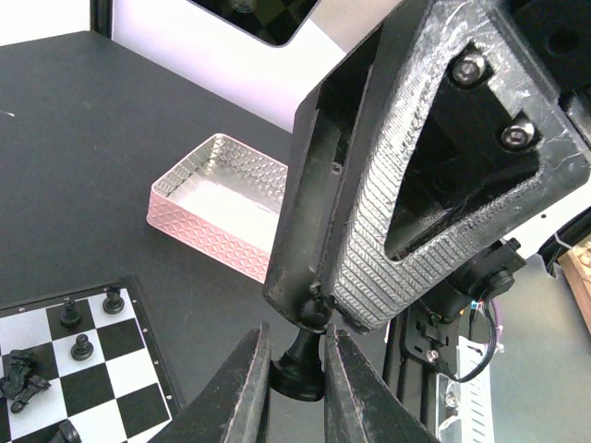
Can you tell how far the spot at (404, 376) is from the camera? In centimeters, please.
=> About 39.8 cm
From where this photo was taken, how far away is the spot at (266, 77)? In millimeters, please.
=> About 704 mm
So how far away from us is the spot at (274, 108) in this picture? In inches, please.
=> About 28.9 in
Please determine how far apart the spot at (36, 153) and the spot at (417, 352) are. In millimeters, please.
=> About 513 mm
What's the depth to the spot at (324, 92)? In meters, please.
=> About 0.119 m
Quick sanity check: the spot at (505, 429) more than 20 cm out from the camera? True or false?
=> True
